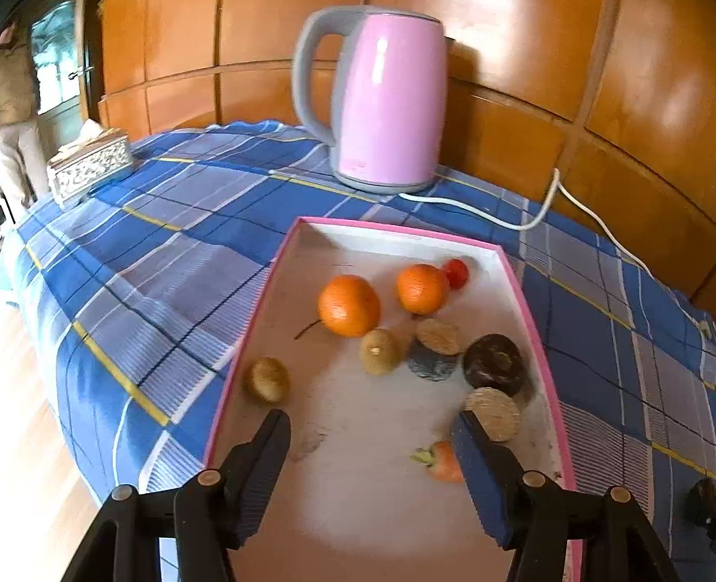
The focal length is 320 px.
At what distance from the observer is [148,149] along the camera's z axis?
574 mm

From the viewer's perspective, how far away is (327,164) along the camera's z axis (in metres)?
0.45

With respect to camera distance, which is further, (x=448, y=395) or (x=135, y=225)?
(x=135, y=225)

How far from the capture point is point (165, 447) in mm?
146

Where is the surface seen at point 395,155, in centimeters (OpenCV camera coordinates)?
(4.4, -16.5, 35.7)

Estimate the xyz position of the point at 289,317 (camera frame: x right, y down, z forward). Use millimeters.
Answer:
(-49, 19, 223)

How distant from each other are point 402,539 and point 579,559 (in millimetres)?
98

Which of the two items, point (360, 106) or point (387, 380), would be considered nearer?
point (387, 380)

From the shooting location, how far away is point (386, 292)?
25.2cm

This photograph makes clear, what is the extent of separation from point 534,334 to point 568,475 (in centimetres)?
10.2

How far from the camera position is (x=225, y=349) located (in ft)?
0.65

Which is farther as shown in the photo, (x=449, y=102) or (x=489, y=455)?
(x=449, y=102)

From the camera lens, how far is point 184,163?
47.8cm

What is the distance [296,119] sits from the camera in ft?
1.99

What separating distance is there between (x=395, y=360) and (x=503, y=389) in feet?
0.23

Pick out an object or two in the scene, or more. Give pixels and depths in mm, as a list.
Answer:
- oranges [350, 305]: 192 mm
- pink-rimmed tray [518, 301]: 221 mm

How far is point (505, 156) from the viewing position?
0.46 m

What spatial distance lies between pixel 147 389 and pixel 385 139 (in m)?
0.34
